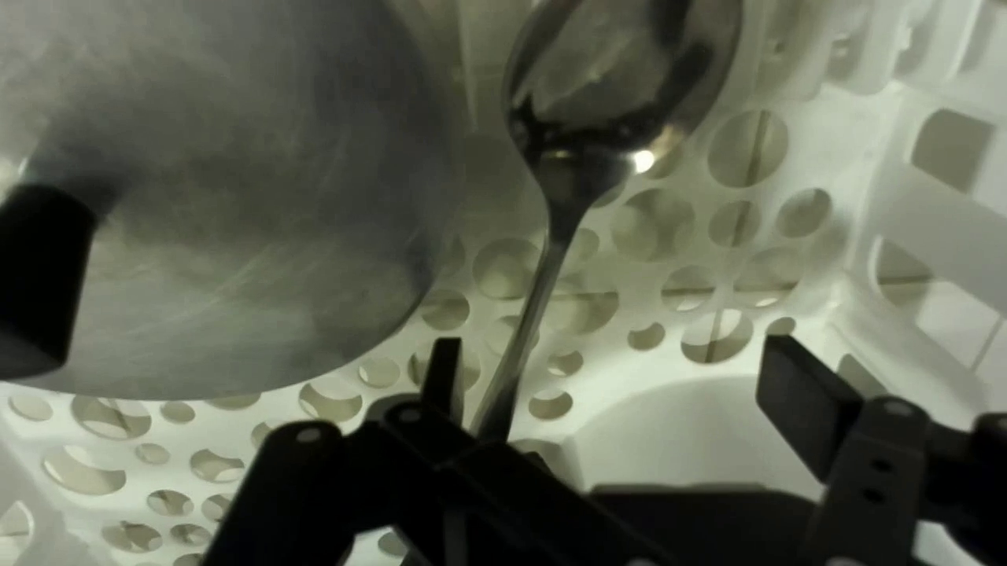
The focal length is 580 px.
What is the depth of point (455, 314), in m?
0.195
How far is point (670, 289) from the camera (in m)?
0.194
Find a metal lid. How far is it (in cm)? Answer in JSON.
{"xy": [237, 237], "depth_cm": 12.1}
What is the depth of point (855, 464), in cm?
9.2
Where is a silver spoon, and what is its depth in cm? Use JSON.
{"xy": [551, 259], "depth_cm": 17.7}
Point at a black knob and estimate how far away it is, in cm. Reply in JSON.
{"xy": [36, 284], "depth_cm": 9.8}
